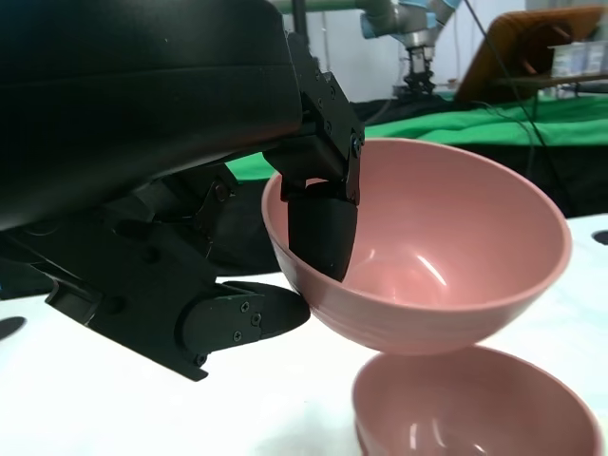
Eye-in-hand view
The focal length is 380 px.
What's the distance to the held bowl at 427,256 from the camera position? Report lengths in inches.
8.6 inches
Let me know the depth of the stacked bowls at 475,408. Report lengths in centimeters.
25.1 centimeters
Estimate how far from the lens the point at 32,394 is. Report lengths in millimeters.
342 millimeters
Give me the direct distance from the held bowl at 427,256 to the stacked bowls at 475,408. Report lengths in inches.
4.7 inches
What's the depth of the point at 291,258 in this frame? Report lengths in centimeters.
14.2 centimeters
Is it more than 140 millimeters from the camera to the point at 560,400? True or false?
True
